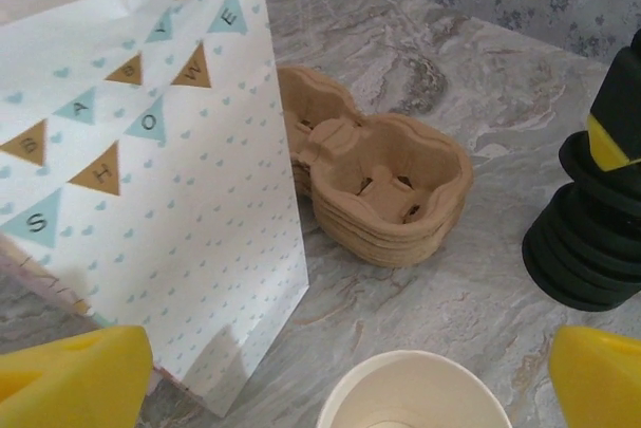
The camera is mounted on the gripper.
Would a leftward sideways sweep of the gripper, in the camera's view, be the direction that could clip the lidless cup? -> No.
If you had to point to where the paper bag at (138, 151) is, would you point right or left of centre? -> Left.
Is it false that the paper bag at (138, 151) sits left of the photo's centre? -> No.
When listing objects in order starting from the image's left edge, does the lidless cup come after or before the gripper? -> After.
